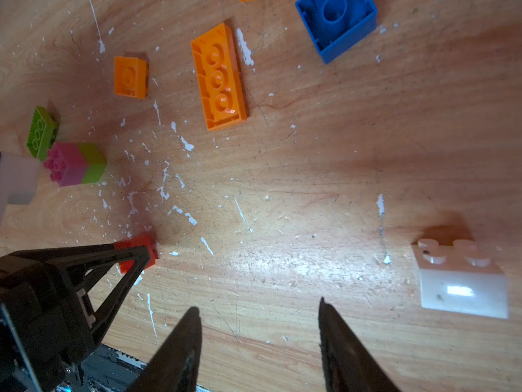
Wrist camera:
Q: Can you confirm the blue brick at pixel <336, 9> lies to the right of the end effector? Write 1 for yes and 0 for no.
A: 1
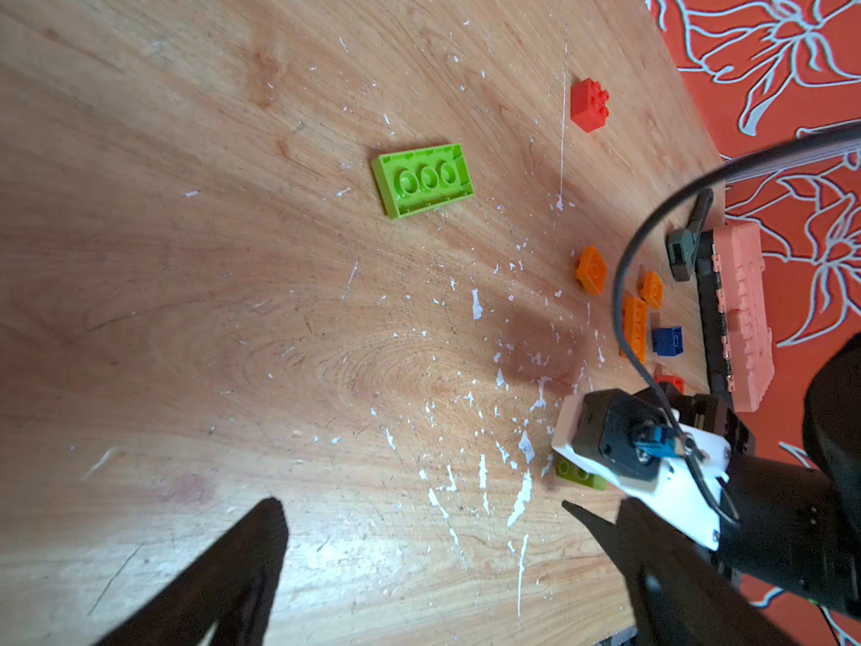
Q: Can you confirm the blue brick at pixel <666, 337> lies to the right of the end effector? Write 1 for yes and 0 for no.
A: 1
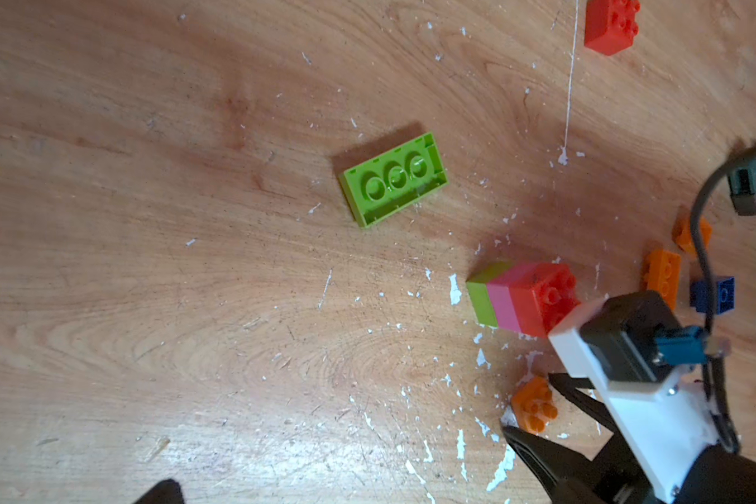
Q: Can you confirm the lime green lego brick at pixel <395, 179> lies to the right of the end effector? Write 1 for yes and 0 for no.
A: 1
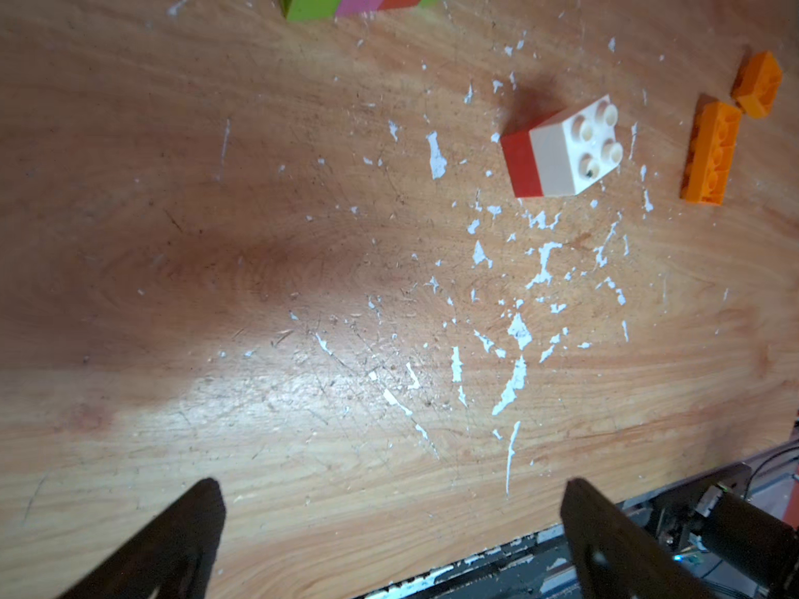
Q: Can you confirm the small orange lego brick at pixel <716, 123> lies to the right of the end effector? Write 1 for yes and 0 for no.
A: 1
